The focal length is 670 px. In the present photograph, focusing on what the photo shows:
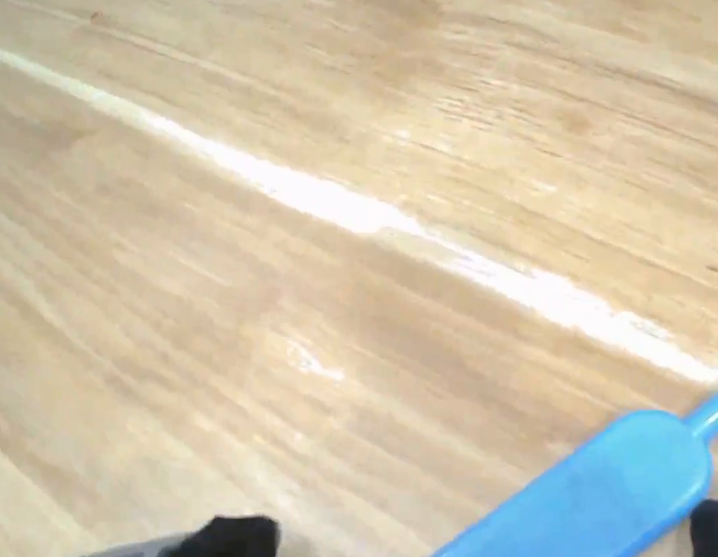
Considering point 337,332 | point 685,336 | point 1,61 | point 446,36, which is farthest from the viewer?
point 1,61

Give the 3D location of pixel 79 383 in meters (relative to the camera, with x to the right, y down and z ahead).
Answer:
(-0.065, 0.024, 0.159)

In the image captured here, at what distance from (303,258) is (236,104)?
6.6 cm

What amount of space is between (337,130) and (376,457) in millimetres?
96

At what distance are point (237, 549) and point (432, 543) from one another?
0.04 meters

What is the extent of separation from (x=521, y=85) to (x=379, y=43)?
49mm

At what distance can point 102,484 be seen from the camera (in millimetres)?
142

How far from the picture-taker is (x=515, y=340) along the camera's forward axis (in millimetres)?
137

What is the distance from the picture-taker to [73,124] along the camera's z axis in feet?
0.72

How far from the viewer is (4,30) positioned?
27.4 cm

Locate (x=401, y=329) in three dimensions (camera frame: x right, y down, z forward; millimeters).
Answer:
(9, 11, 145)

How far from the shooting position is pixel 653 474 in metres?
0.11

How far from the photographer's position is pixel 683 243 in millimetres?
140

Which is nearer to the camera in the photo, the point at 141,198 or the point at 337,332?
the point at 337,332

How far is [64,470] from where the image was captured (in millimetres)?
147

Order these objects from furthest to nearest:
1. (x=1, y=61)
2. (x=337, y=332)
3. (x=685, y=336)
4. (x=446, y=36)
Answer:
(x=1, y=61)
(x=446, y=36)
(x=337, y=332)
(x=685, y=336)

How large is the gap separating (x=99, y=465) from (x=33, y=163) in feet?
0.36

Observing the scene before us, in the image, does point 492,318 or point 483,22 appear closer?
point 492,318

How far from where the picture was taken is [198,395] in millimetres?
149

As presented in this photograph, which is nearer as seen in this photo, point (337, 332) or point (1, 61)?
point (337, 332)

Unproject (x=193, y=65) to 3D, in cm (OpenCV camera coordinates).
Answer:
(-5.4, -6.8, 22.3)

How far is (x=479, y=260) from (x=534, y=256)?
1.3 centimetres

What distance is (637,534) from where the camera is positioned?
0.10m
